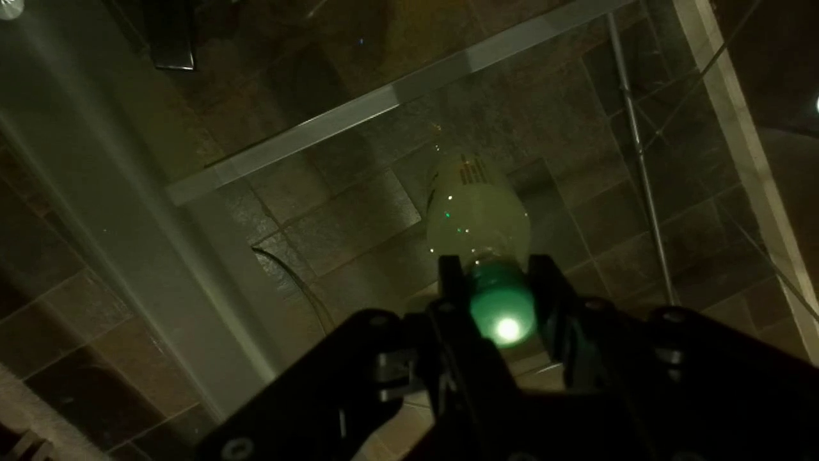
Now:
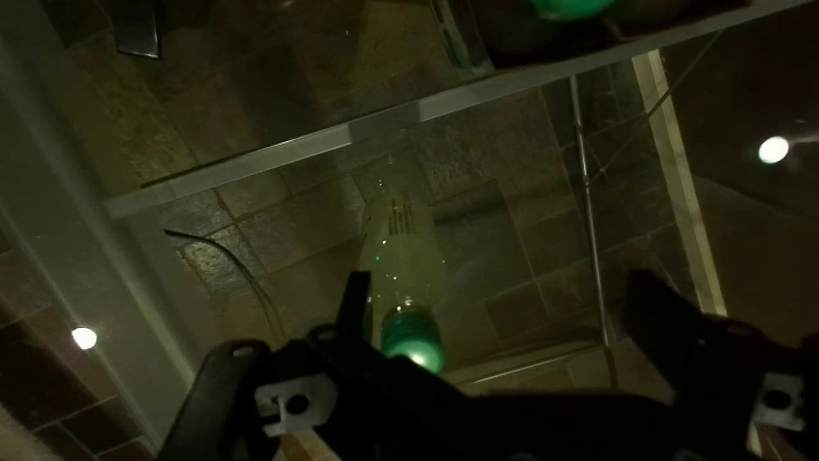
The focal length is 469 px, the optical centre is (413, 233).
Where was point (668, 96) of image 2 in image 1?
[724, 49]
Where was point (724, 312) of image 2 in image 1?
[805, 277]
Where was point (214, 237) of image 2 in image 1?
[261, 245]
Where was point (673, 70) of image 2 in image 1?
[727, 18]
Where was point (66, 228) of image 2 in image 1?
[131, 221]
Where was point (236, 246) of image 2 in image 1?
[284, 253]
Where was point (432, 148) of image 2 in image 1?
[473, 132]
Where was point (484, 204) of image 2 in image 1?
[532, 185]
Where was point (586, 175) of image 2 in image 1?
[639, 142]
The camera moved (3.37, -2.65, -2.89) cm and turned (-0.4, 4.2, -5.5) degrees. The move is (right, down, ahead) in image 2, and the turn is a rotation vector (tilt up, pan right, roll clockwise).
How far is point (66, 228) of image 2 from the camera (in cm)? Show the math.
In image 1: (131, 221)
Lens distortion: small
Corrected for the turn = (131, 221) rotated by (0.4, -4.2, 5.5) degrees = (85, 187)
Parallax in y = 187 - 228 = -41 px
Pixels from centre = 187 - 233 = -46 px
Depth = (focal length * move down - pixels from centre * move ahead) / parallax = (469 * (-2.65) - (-46) * (-2.89)) / (-41) = (-1242.85 - 132.94) / (-41) = -1375.79 / (-41) = 33.6 cm
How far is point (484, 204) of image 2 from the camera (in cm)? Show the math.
In image 1: (532, 185)
Lens distortion: small
Corrected for the turn = (532, 185) rotated by (0.4, -4.2, 5.5) degrees = (500, 192)
Parallax in x = 500 - 484 = 16 px
Pixels from centre = 500 - 413 = 87 px
Depth = (focal length * move right - pixels from centre * move ahead) / parallax = (469 * 3.37 - 87 * (-2.89)) / 16 = (1580.53 - (-251.43)) / 16 = 1831.96 / 16 = 114.5 cm
